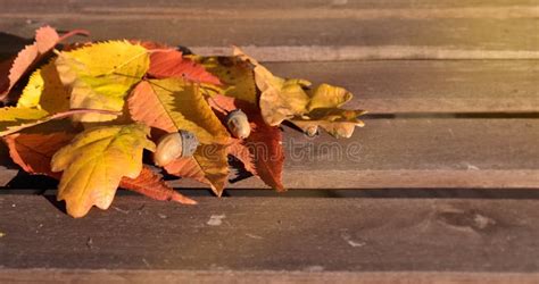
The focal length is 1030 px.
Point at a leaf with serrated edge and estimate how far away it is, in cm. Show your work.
Position in the image: (303, 102)
Edges: (234, 53), (362, 125)
Apparent size = sqrt((362 - 234)^2 + (125 - 53)^2) = 147 px
True size ≈ 8.7 cm
Distance = focal length * true size / apparent size = 1030 * 8.7 / 147 = 61.0 cm
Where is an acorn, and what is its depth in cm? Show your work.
Position in the image: (174, 147)
Edges: (154, 158), (196, 136)
Apparent size = sqrt((196 - 154)^2 + (158 - 136)^2) = 47 px
True size ≈ 2.5 cm
Distance = focal length * true size / apparent size = 1030 * 2.5 / 47 = 54.8 cm
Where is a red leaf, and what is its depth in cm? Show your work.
Position in the image: (257, 141)
Edges: (220, 94), (283, 190)
Apparent size = sqrt((283 - 220)^2 + (190 - 94)^2) = 115 px
True size ≈ 6.4 cm
Distance = focal length * true size / apparent size = 1030 * 6.4 / 115 = 57.3 cm
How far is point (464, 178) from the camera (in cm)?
56.6
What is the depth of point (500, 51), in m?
0.67
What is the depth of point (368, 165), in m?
0.57
